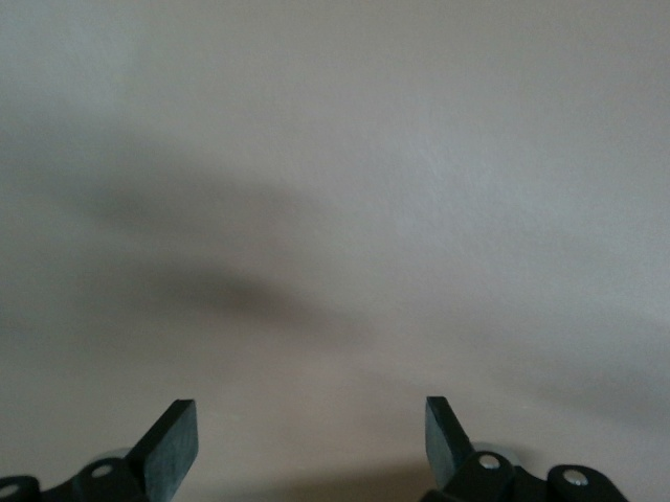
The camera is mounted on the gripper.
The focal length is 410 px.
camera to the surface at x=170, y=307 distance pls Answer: 27.4 cm
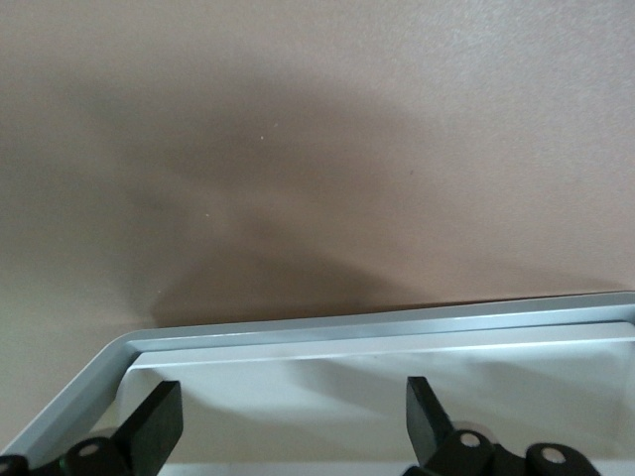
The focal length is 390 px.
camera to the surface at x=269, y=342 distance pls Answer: 20.2 cm
